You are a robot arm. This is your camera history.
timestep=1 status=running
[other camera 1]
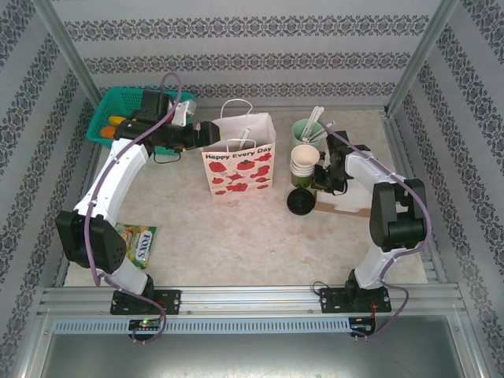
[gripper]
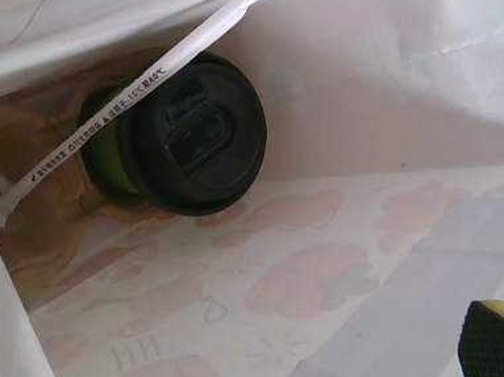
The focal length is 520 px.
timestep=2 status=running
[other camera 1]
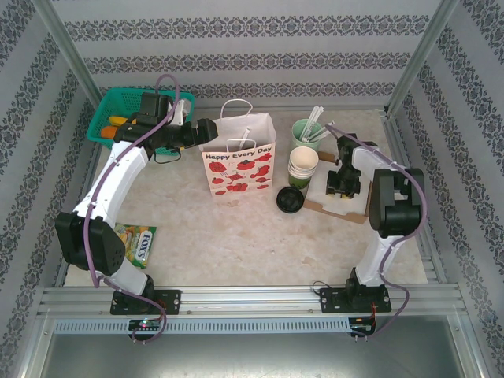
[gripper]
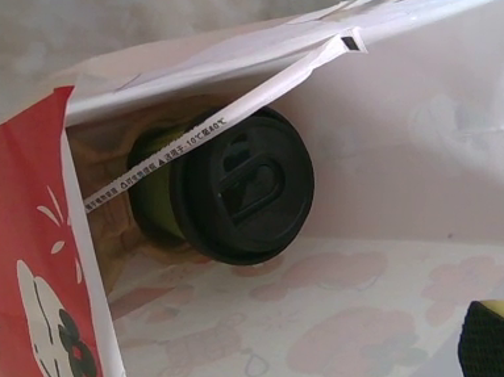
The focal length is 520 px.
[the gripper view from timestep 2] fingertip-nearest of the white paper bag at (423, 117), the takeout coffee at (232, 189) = takeout coffee
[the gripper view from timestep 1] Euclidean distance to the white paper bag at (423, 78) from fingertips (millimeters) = 185
